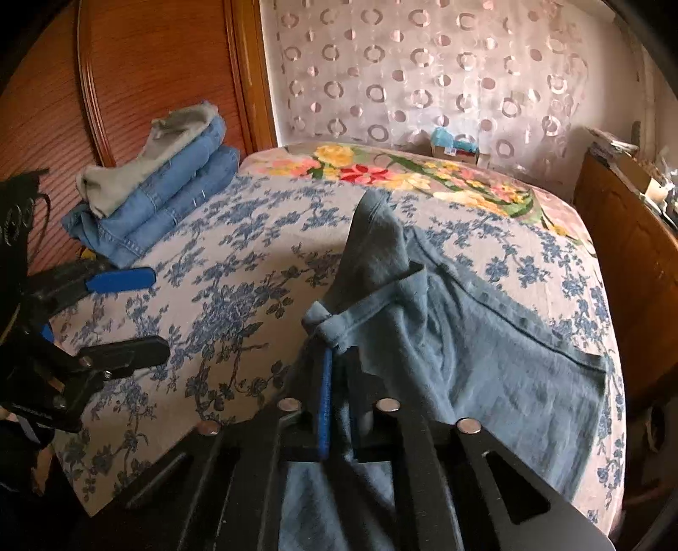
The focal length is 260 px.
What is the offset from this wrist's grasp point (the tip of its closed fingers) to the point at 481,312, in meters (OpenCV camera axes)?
(0.099, -0.027, 0.040)

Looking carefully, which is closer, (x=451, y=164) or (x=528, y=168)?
(x=451, y=164)

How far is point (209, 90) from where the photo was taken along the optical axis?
30.13 inches

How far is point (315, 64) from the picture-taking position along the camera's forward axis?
1.546 meters

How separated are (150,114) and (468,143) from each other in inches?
72.40

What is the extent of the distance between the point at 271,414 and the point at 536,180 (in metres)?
2.244

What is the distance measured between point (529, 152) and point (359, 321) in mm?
2138

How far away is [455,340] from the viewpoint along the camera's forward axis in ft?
0.518

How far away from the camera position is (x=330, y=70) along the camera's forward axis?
1.555m

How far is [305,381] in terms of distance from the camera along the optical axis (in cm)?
9.4

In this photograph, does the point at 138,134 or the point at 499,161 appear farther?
the point at 499,161

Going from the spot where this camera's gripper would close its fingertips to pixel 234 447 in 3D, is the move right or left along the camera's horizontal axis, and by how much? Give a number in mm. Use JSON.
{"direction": "left", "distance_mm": 28}

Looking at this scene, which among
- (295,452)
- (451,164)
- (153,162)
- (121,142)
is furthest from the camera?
(451,164)

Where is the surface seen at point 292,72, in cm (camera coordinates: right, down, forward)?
(-33.4, -181.3, 164.6)

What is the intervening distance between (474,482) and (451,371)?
0.100m

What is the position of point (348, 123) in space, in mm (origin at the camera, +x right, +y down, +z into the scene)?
(118, -1361, 1837)

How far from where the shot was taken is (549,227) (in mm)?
709

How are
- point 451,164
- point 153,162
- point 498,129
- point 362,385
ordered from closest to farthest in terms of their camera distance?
1. point 362,385
2. point 153,162
3. point 451,164
4. point 498,129

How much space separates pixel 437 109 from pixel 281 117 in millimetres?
1298

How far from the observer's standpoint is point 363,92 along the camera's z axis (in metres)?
1.616

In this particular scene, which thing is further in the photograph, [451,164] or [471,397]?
[451,164]

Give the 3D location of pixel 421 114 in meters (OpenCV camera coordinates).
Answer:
(0.631, -1.318, 1.585)

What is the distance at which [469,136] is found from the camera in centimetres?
155.3

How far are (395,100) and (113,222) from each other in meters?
2.019

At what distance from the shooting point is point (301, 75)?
1.652m

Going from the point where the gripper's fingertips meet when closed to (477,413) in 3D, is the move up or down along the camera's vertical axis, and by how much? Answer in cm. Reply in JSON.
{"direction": "down", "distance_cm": 2.5}

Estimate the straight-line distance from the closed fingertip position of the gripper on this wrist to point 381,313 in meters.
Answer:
0.039
